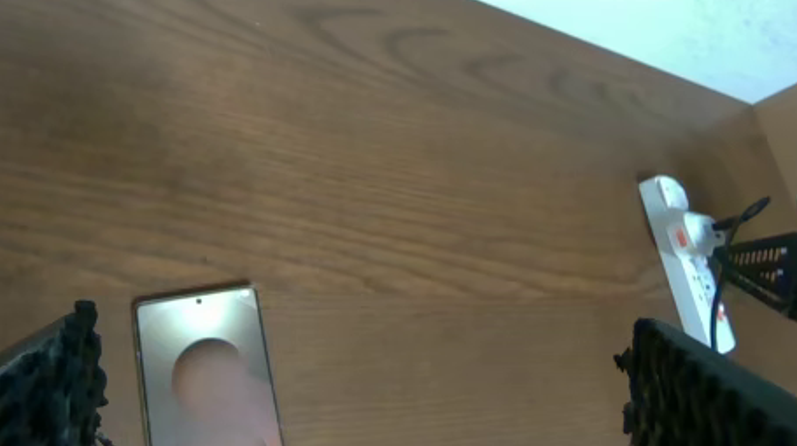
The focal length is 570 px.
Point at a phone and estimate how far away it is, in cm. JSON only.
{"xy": [209, 404], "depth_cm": 34.1}
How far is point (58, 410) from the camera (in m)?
0.085
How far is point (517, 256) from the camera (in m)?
0.545
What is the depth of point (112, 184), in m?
0.371
